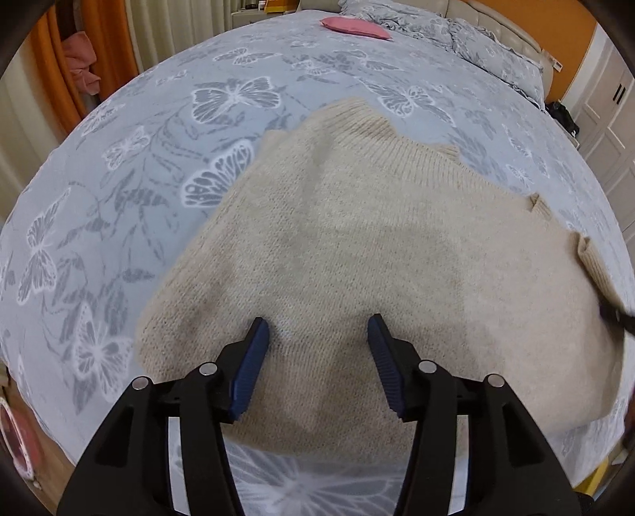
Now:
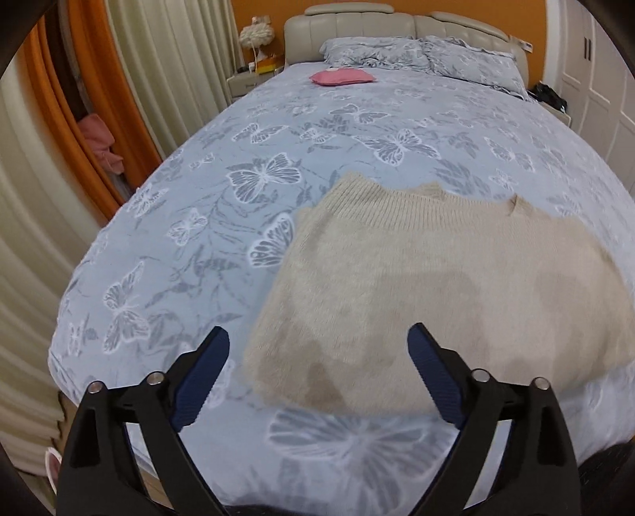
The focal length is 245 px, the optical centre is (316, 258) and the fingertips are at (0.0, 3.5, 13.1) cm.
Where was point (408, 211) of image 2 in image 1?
[420, 163]
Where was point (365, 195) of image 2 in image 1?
[366, 127]
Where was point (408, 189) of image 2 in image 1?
[420, 142]
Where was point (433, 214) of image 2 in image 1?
[449, 177]
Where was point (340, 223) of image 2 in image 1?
[329, 149]
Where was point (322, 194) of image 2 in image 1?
[303, 124]
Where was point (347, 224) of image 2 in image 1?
[338, 152]
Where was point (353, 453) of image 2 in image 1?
[289, 502]
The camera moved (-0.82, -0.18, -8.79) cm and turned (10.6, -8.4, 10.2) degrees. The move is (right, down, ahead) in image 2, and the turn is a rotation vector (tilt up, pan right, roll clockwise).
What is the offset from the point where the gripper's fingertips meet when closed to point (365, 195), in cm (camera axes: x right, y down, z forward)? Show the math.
Match in image 1: (366, 127)
Lens distortion: too large to triangulate
Estimated depth ≈ 28.2 cm
Right of the camera ≈ 5.8 cm
Down from the camera ≈ -7.6 cm
Offset = (right, down, depth) - fingertips = (5.8, -7.6, 28.2) - (0.0, 3.5, 13.1) = (5.8, -11.1, 15.1) cm
Would the fingertips close on that exact spot? no
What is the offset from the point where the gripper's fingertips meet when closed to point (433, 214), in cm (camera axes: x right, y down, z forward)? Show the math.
Match in image 1: (449, 177)
Lens distortion: large, but it mostly cancels out here
With the camera's turn undone = (449, 177) rotated by (-10.6, 8.4, -10.2) degrees = (477, 194)
Disparity in x = 477 - 433 = 44 px
Pixels from centre = 477 - 316 = 161 px
Depth = (focal length · move right - pixels from centre · move ahead) / disparity = (245 · (-0.82) - 161 · (-8.79)) / 44 = (-200.9 - (-1415.19)) / 44 = 1214.29 / 44 = 27.6 cm
Right of the camera ≈ 14.4 cm
Down from the camera ≈ -5.5 cm
Offset = (right, down, depth) - fingertips = (14.4, -5.5, 27.6) - (0.0, 3.5, 13.1) = (14.4, -9.0, 14.5) cm
Would the fingertips close on that exact spot? no
